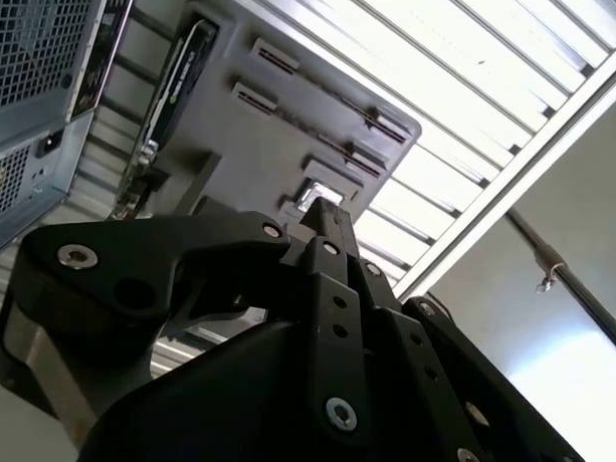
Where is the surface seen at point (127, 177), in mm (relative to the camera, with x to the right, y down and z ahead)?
(-132, -39, 291)

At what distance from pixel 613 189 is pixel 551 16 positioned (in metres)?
1.221

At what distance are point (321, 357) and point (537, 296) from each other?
5.624 feet

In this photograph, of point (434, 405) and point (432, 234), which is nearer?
point (434, 405)

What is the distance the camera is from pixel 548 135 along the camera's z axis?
35.4 cm

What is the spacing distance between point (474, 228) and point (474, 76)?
0.494 feet

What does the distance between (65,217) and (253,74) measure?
24.8 centimetres

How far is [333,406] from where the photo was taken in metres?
0.062

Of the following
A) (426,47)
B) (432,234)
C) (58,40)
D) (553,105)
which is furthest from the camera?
(432,234)

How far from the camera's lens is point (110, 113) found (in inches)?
13.82

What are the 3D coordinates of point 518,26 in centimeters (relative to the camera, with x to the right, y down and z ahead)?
(16.6, -16.1, 31.0)

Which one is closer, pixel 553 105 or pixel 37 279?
pixel 37 279

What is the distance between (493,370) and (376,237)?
318 mm

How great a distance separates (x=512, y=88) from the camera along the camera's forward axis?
335 millimetres

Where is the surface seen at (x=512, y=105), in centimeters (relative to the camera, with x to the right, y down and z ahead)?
(17.8, -10.9, 34.2)

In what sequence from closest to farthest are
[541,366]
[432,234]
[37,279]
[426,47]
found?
[37,279]
[426,47]
[432,234]
[541,366]

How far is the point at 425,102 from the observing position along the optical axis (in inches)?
13.43

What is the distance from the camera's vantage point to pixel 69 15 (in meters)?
0.231

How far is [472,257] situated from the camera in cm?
142.3

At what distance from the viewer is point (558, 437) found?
8.2cm

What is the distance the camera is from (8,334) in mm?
74

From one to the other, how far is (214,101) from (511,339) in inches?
66.98

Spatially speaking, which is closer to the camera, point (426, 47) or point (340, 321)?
point (340, 321)
